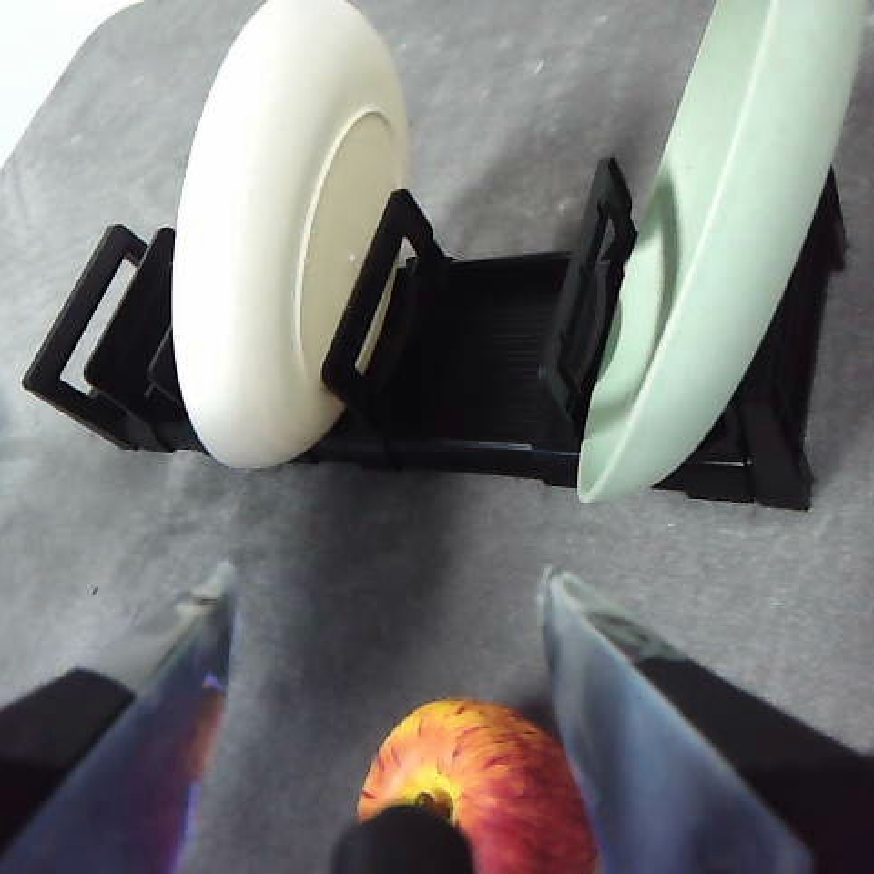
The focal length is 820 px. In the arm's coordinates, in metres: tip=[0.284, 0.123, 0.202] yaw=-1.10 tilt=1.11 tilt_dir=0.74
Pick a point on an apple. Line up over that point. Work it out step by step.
Apple: at (476, 791)
Spot straight below the gripper: (663, 841)
Error right in the picture ≈ -0.039 m
Error up in the picture ≈ 0.005 m
Picture right, in the arm's axes = (cos(yaw), sin(yaw)) = (cos(-1.10), sin(-1.10)) = (0.454, -0.891)
Picture up, in the arm's axes = (-sin(yaw), cos(yaw)) = (0.891, 0.454)
Move = error right × picture right + error up × picture up = -0.039 × (0.454, -0.891) + 0.005 × (0.891, 0.454) = (-0.013, 0.037) m
New position = tip + move = (0.284, 0.123) + (-0.013, 0.037) = (0.271, 0.160) m
Length of the move = √((-0.013)² + 0.037²) = 0.039 m
Already lined up (within 0.02 m)? 0.039 ≥ 0.02, so no
